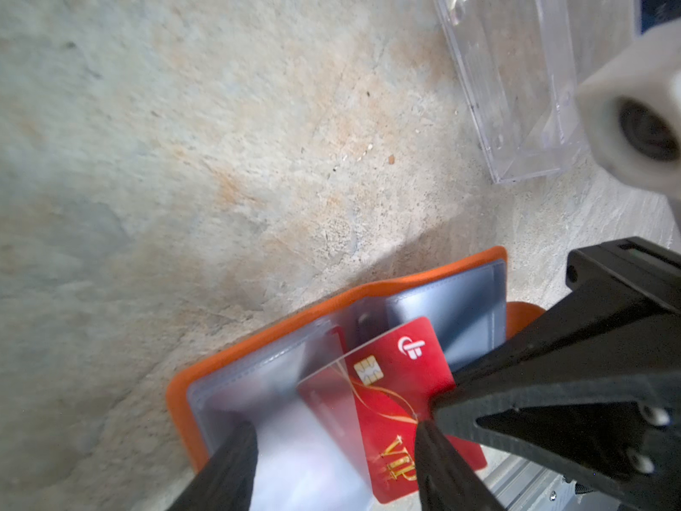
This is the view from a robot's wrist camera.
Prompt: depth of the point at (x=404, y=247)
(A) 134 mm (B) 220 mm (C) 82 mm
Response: A

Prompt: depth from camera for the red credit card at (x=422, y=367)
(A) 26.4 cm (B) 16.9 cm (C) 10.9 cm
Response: C

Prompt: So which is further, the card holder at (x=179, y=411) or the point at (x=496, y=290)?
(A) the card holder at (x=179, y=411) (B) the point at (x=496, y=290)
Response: B

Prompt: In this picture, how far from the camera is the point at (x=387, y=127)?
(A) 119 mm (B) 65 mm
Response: A

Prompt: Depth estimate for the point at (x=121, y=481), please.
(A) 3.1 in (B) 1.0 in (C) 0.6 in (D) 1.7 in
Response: A

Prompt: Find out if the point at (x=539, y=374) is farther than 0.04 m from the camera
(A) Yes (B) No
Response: A

